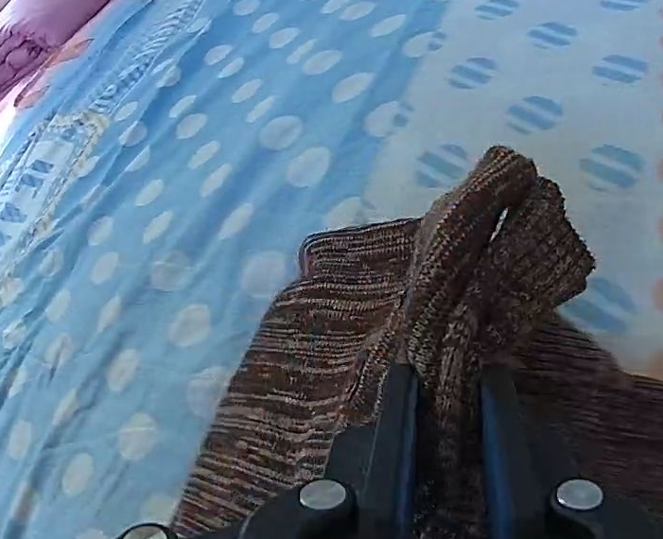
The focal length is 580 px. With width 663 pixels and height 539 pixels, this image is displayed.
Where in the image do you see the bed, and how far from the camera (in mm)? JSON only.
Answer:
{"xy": [342, 35], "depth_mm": 438}

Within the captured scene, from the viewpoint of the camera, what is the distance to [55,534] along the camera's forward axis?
0.951ft

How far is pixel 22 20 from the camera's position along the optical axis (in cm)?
97.2

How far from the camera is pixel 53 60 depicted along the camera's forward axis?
0.936 m

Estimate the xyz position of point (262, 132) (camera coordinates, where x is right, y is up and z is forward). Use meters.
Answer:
(-0.051, 0.096, 0.408)

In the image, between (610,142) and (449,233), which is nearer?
(449,233)

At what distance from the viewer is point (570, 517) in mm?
65

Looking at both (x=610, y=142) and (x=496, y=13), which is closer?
(x=610, y=142)

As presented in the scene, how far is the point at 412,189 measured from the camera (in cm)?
29.4

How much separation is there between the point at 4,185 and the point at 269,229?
515 millimetres

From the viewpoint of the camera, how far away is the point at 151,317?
35.2 cm

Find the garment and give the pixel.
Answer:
[494,234]

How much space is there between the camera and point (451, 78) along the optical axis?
0.333m

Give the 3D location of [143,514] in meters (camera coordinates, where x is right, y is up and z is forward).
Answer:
(-0.099, -0.123, 0.266)

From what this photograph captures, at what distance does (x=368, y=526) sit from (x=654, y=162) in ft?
0.754

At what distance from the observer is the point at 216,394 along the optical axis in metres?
0.287

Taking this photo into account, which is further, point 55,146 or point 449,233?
point 55,146

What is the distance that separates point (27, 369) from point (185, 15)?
0.480 metres

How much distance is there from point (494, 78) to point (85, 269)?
33.4cm
